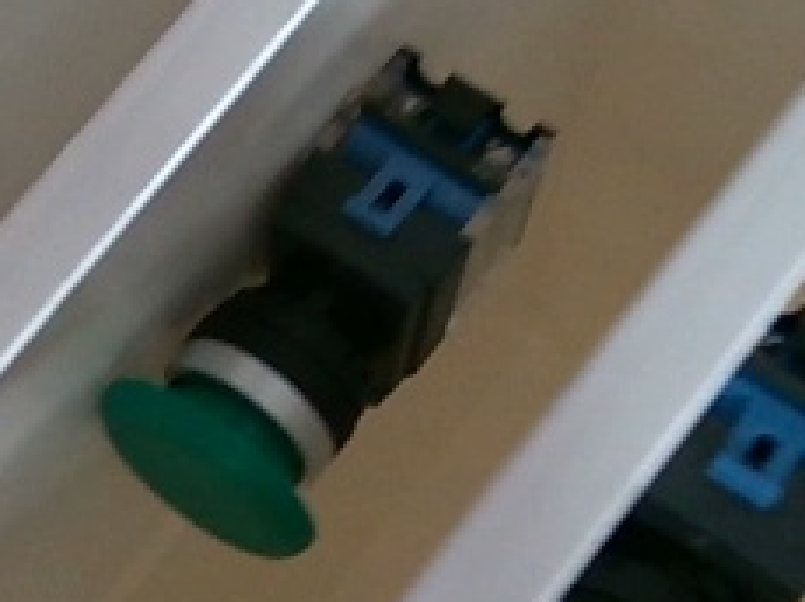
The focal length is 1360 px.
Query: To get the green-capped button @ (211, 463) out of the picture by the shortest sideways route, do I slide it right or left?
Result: Left.
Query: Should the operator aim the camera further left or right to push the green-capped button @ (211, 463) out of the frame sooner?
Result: Right.
